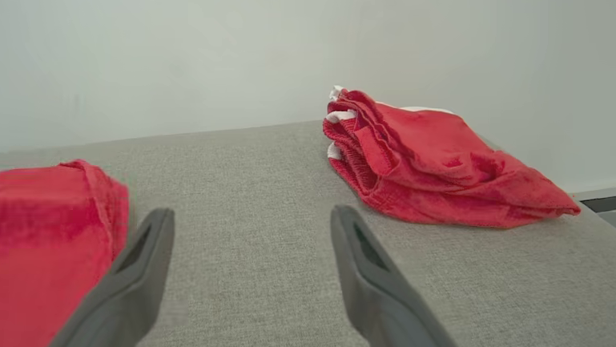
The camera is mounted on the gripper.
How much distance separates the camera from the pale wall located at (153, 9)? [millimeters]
524 millimeters.
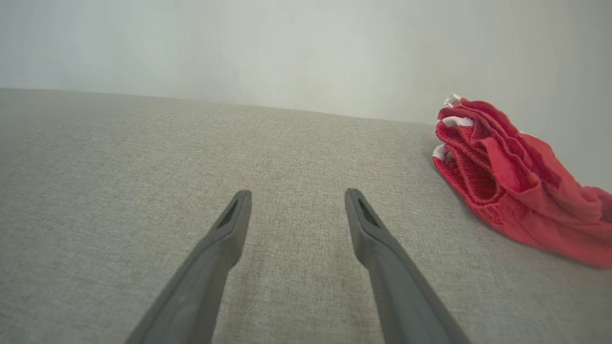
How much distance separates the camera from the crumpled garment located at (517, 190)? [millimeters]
143 millimeters.
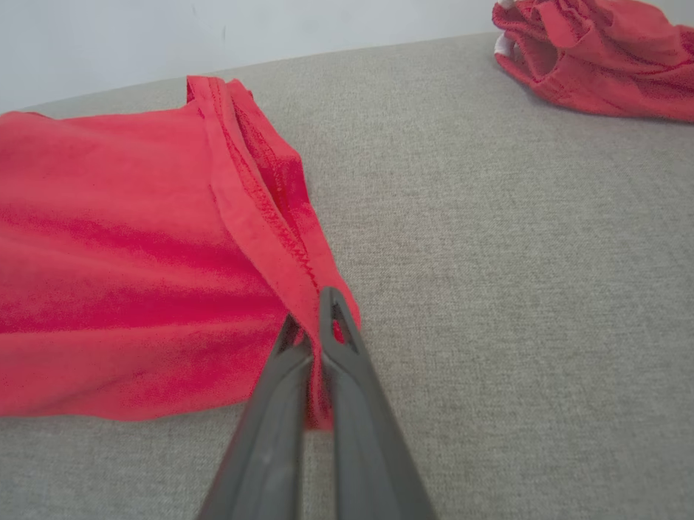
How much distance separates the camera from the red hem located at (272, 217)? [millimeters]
147 millimeters.
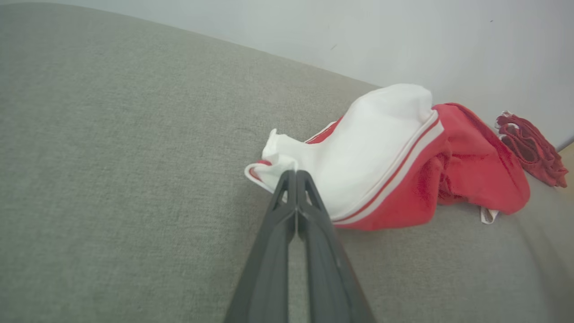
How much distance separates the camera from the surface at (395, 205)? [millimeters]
140 millimeters.
